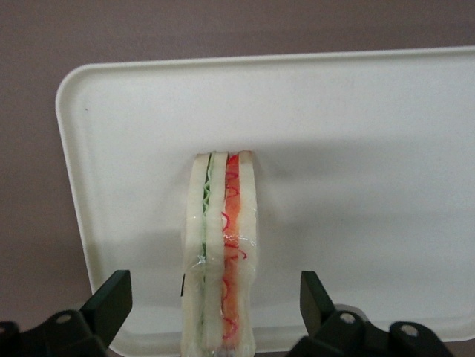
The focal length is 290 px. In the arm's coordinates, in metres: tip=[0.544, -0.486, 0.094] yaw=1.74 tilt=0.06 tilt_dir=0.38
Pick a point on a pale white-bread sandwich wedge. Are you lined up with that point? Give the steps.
Pale white-bread sandwich wedge: pixel (220, 252)
Spot straight below the gripper: (218, 268)
Offset right in the picture ≈ 0.002 m
Offset up in the picture ≈ 0.009 m
Picture right, in the arm's axes = (cos(yaw), sin(yaw)) = (cos(1.74), sin(1.74)) = (-0.168, 0.986)
Picture up, in the arm's axes = (-sin(yaw), cos(yaw)) = (-0.986, -0.168)
Move = offset right × picture right + offset up × picture up = 0.002 × (-0.168, 0.986) + 0.009 × (-0.986, -0.168) = (-0.009, 0.000) m
Goal = tip + move = (0.544, -0.486) + (-0.009, 0.000) = (0.535, -0.486) m
Length of the move = √((-0.009)² + 0.000²) = 0.009 m
Lined up (within 0.02 m)? 0.009 < 0.02, so yes
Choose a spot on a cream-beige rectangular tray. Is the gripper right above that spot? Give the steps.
Cream-beige rectangular tray: pixel (355, 149)
Spot straight below the gripper: (218, 268)
Offset right in the picture ≈ 0.112 m
Offset up in the picture ≈ 0.060 m
Picture right, in the arm's axes = (cos(yaw), sin(yaw)) = (cos(1.74), sin(1.74)) = (-0.168, 0.986)
Picture up, in the arm's axes = (-sin(yaw), cos(yaw)) = (-0.986, -0.168)
Move = offset right × picture right + offset up × picture up = 0.112 × (-0.168, 0.986) + 0.060 × (-0.986, -0.168) = (-0.078, 0.100) m
Goal = tip + move = (0.544, -0.486) + (-0.078, 0.100) = (0.466, -0.386) m
Length of the move = √((-0.078)² + 0.100²) = 0.127 m
Lined up (within 0.02 m)? 0.127 ≥ 0.02, so no
